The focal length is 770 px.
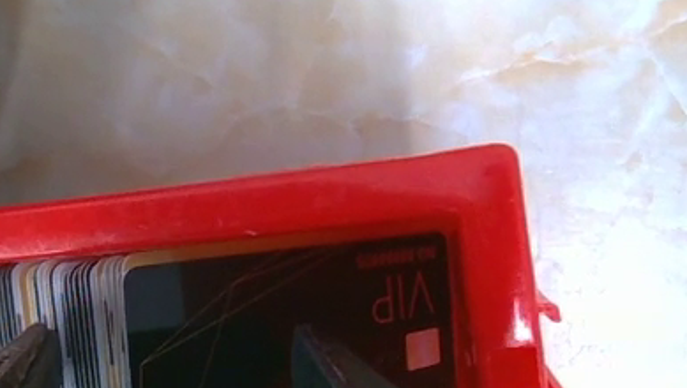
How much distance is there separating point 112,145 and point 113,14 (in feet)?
0.120

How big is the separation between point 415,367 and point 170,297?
4.7cm

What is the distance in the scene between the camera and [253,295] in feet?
0.451

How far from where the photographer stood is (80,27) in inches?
8.28

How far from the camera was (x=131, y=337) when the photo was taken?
13.0 cm

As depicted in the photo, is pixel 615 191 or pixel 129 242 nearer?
pixel 129 242

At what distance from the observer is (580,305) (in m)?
0.200

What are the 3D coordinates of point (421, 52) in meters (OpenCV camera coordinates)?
(0.018, -0.036, 0.202)

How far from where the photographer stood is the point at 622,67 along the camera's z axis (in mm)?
199

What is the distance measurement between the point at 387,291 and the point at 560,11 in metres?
0.095

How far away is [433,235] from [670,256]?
0.085m

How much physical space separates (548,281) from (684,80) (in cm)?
5.6

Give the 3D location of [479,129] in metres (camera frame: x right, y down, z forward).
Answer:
(0.033, -0.016, 0.201)

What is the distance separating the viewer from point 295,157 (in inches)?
8.09

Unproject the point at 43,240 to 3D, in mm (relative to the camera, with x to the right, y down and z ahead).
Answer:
(-56, 9, 135)

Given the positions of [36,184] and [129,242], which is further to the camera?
[36,184]

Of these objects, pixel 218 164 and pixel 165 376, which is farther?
pixel 218 164

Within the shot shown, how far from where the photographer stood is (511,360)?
0.130 m

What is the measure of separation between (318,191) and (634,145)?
9.9cm

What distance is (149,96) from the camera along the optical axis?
209 mm

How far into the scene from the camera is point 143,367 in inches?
5.16
